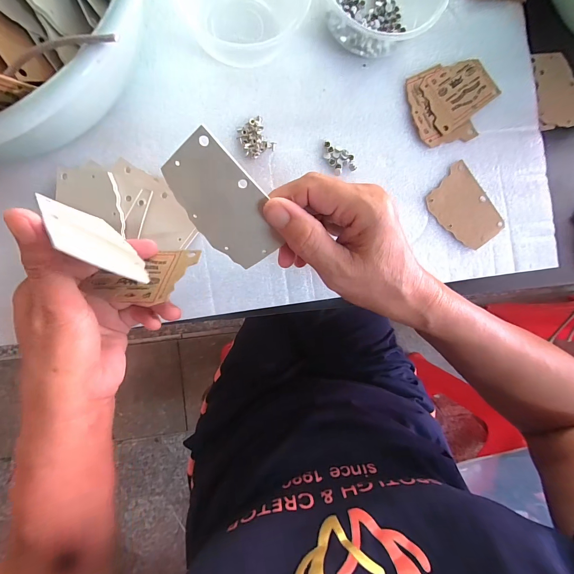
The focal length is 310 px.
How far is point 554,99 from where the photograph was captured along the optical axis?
324 millimetres

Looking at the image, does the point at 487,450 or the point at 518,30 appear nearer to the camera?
the point at 518,30

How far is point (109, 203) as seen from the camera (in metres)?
0.249

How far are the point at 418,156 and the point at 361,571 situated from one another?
32.5 cm

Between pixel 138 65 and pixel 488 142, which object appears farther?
pixel 488 142

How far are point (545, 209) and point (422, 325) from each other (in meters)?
0.214

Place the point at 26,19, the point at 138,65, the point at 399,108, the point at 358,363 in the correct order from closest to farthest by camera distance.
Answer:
the point at 26,19 < the point at 138,65 < the point at 399,108 < the point at 358,363

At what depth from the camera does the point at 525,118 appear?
31.2 cm

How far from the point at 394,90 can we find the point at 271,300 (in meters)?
0.233

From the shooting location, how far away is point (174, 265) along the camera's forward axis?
0.739 feet

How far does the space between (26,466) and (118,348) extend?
0.278 ft

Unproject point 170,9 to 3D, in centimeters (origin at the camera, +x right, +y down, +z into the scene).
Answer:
(-10.1, -24.2, 26.8)

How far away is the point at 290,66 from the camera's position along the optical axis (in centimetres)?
28.5

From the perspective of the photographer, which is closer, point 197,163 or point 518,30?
point 197,163

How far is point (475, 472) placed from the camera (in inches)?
23.67

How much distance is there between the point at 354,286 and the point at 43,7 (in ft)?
0.886

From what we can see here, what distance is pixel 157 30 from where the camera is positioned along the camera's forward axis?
268mm

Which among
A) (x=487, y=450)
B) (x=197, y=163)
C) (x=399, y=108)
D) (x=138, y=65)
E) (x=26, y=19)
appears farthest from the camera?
(x=487, y=450)

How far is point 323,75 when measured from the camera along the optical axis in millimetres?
289

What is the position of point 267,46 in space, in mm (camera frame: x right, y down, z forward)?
(-18, -222, 284)

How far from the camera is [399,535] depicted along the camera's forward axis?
199mm

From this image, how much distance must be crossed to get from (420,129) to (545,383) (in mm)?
244

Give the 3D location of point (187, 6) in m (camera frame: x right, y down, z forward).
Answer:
(-0.088, -0.248, 0.272)
